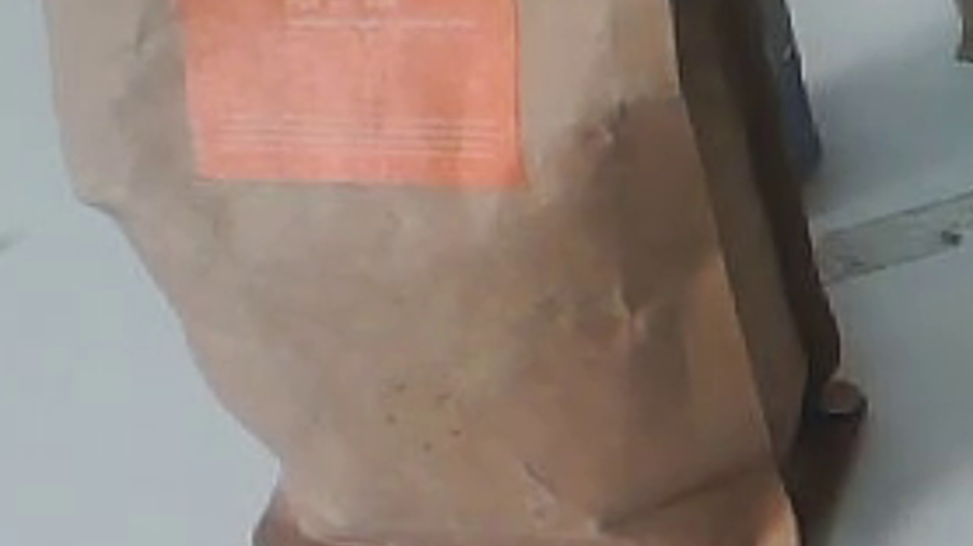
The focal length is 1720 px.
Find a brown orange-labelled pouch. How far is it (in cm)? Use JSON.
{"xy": [414, 92], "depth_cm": 27.6}
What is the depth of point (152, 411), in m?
0.42
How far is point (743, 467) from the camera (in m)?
0.32
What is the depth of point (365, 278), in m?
0.29
